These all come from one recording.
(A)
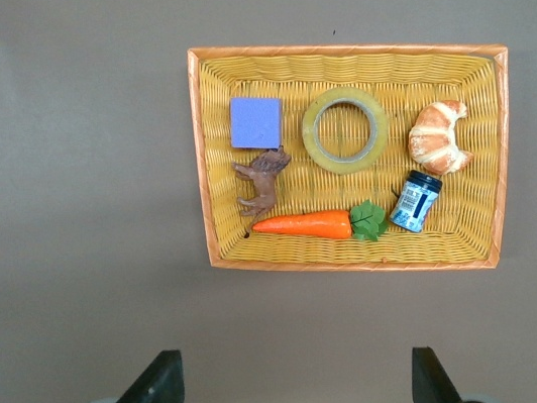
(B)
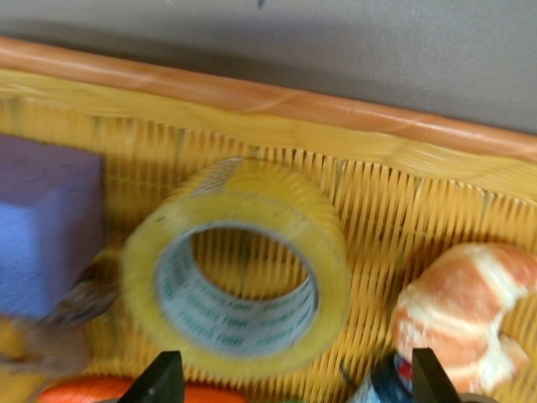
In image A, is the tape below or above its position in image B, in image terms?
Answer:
Above.
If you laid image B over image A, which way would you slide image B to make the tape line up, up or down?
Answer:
Up.
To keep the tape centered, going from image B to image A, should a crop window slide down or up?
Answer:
Up.
